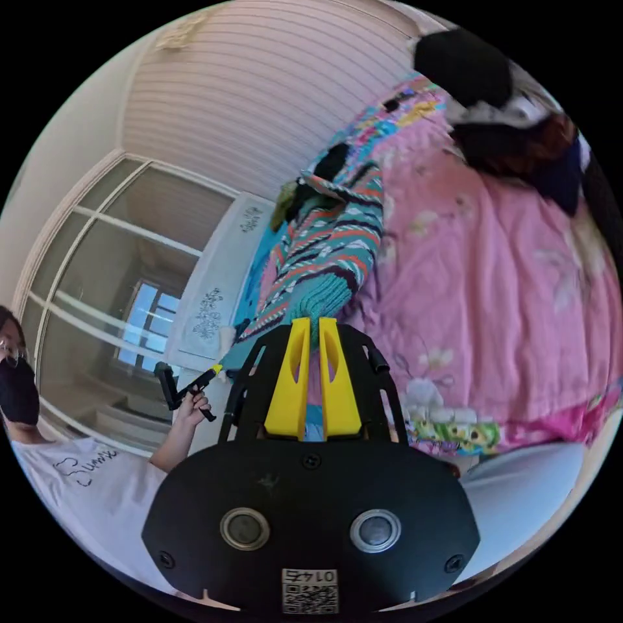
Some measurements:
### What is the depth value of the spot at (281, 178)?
Approx. 1.592 m.

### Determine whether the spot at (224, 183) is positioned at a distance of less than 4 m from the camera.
Yes.

